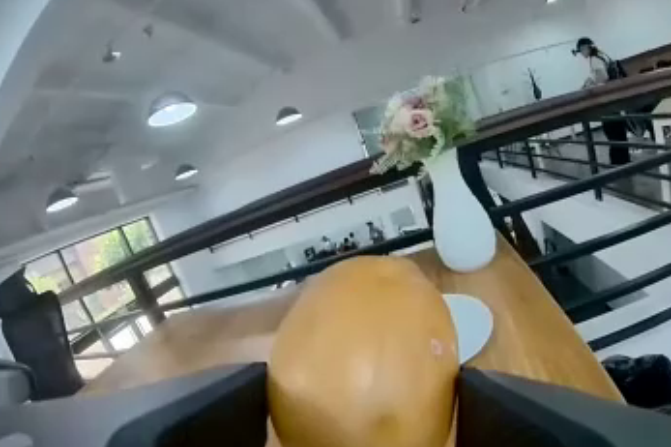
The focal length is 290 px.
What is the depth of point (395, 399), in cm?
7.2
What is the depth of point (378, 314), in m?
0.086
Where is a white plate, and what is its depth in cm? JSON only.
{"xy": [470, 318], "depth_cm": 33.7}
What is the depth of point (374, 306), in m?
0.088
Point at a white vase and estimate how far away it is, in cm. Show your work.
Pixel: (463, 225)
Edges: (434, 223), (477, 202)
Size in pixels = sqrt((477 - 434)^2 + (223 - 202)^2) = 48 px
Real size ≈ 7.8 cm
Distance = focal length * real size / size in pixels = 290 * 7.8 / 48 = 47.1 cm
